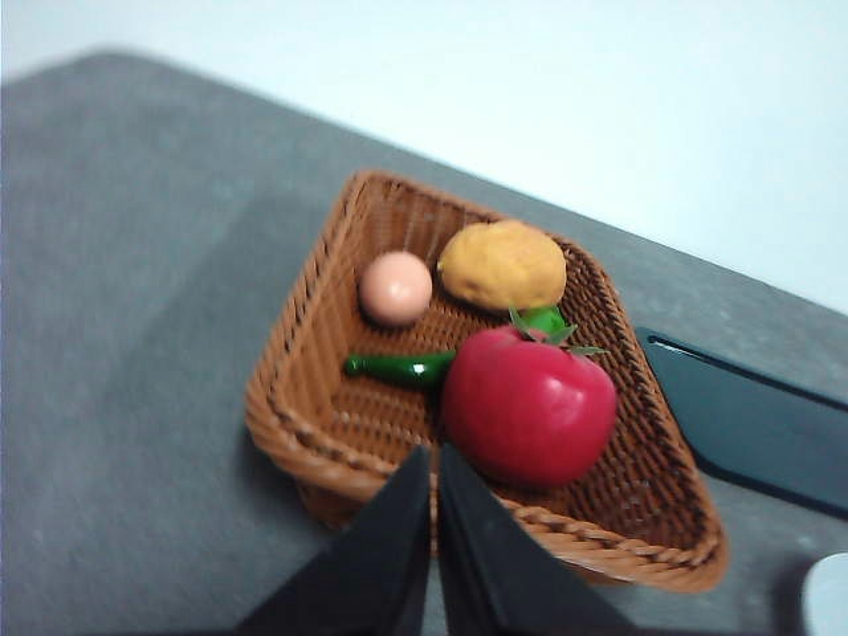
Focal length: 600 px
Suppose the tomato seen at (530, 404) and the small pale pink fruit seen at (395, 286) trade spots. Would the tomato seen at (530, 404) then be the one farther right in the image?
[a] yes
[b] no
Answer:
[b]
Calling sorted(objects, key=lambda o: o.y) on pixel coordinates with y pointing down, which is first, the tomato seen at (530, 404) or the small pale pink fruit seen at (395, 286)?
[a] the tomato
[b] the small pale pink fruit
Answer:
[b]
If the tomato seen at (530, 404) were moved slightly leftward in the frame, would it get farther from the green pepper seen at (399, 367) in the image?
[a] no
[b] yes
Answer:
[a]
